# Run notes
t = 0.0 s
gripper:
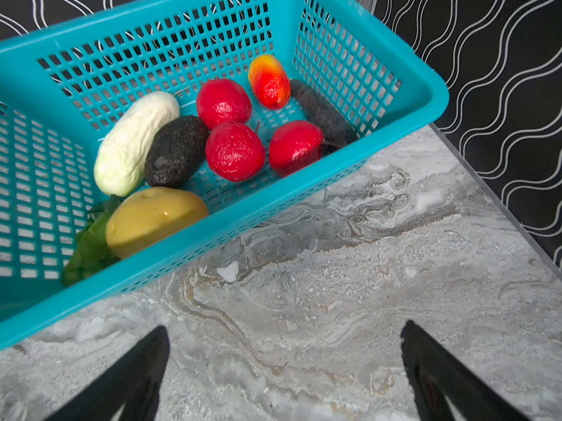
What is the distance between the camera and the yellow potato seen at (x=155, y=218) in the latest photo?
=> 0.200 m
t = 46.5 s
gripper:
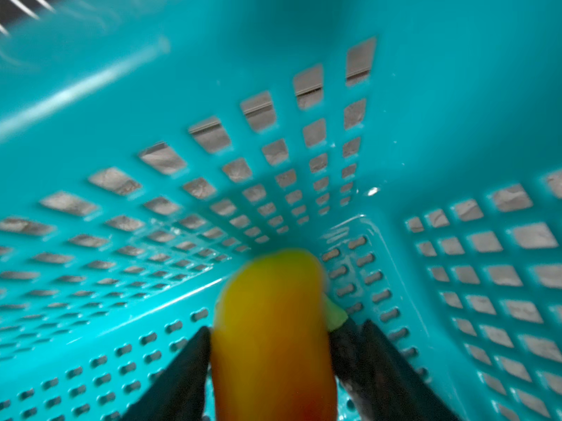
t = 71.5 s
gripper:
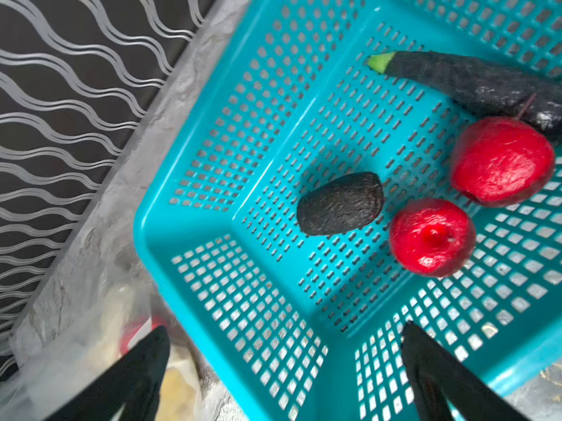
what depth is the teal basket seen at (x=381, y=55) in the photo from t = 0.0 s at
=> 0.210 m
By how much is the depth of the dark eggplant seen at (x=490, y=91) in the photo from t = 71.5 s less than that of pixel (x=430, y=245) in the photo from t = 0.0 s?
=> 0.065 m
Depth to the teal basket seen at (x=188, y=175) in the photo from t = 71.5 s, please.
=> 0.217 m
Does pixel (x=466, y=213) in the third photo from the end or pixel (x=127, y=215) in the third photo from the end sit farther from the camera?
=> pixel (x=466, y=213) in the third photo from the end
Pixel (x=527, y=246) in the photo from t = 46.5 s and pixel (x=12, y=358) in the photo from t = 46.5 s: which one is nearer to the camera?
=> pixel (x=527, y=246) in the photo from t = 46.5 s
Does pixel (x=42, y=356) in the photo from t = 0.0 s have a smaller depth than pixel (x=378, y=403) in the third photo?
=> no
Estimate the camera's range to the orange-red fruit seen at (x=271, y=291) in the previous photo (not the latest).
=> 0.082 m
